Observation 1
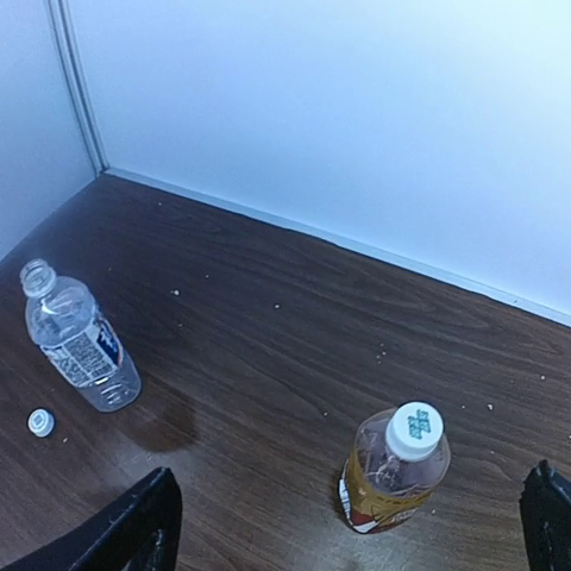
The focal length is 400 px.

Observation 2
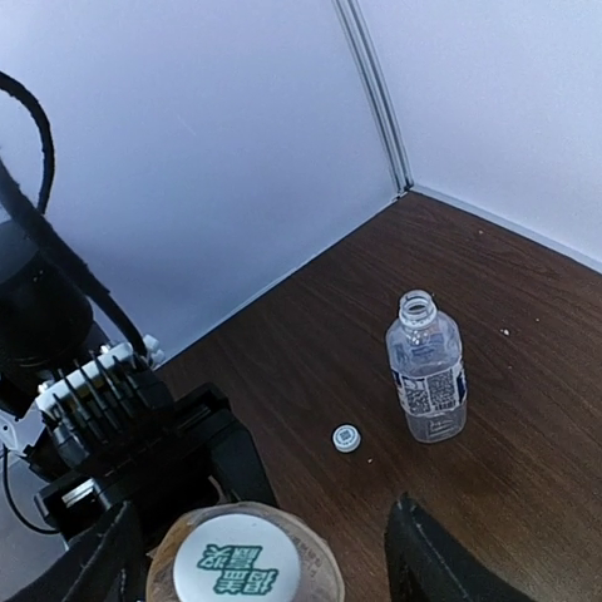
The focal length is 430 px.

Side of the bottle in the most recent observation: right.
